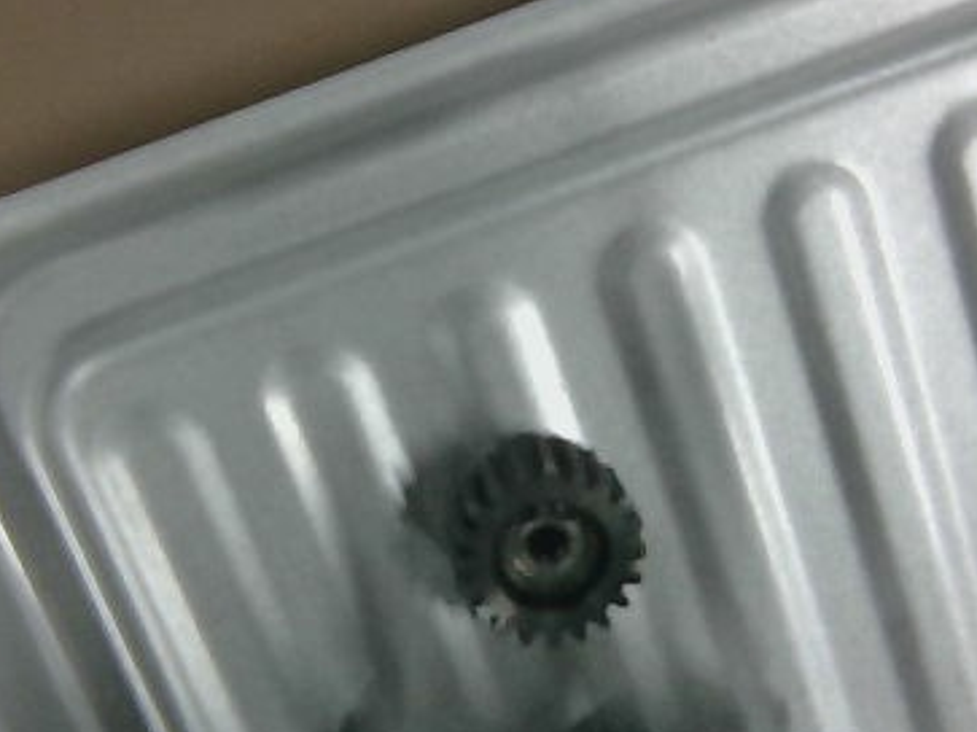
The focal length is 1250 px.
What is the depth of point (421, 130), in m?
0.14
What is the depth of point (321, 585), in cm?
14.6
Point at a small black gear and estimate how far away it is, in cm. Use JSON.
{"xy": [547, 542], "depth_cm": 14.0}
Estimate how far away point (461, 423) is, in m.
0.14
